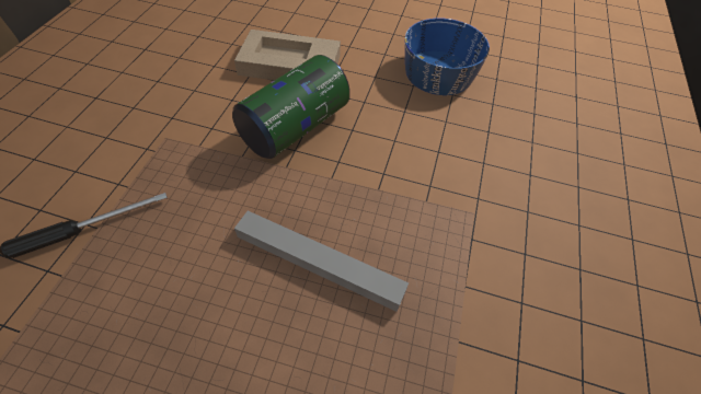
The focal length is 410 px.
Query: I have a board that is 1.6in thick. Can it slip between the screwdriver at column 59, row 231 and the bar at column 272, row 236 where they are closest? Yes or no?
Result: yes
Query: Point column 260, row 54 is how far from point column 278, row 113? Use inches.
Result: 6.2in
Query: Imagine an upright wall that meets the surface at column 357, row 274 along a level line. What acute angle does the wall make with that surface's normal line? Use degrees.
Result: 0°
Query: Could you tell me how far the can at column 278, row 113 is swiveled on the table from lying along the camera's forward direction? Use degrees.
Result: 39°
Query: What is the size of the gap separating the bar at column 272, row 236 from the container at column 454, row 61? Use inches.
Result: 10.2in
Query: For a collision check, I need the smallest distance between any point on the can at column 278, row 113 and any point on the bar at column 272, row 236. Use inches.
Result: 2.7in
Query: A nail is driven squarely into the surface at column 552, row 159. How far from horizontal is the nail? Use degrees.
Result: 90°
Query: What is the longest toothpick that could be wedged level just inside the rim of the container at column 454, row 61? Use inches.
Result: 4.0in
